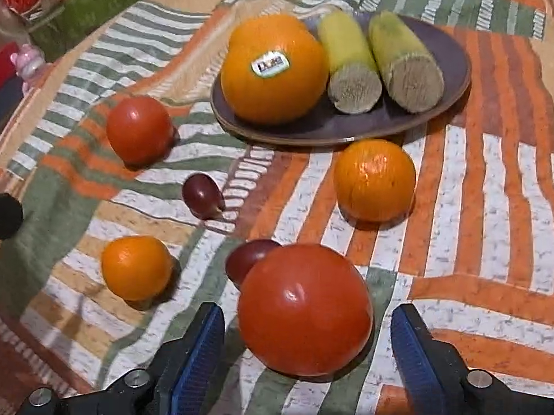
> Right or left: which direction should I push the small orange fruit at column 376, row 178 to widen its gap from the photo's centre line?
right
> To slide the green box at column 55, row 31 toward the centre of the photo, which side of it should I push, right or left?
left
